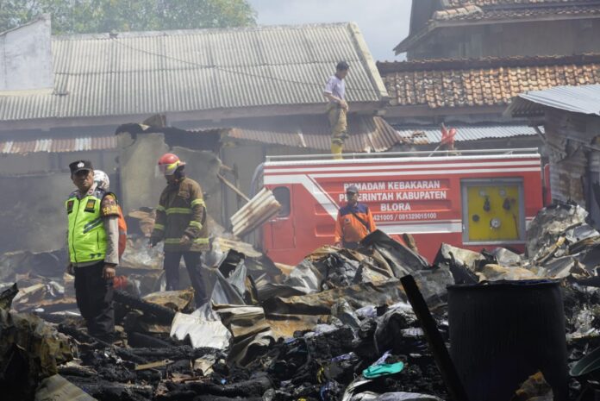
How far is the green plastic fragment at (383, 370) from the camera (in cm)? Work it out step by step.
Opposite edges: (362, 374), (404, 365)
True size ~ 30.0 cm
Apparent size = sqrt((404 - 362)**2 + (374 - 365)**2) = 43 px
Focal length ~ 1600 px
Distance = focal length * true size / apparent size = 1600 * 30.0 / 43 = 1116.3 cm
